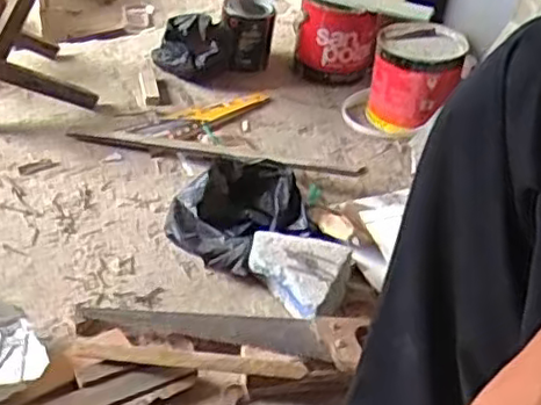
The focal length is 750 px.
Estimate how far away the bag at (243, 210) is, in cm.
107.8
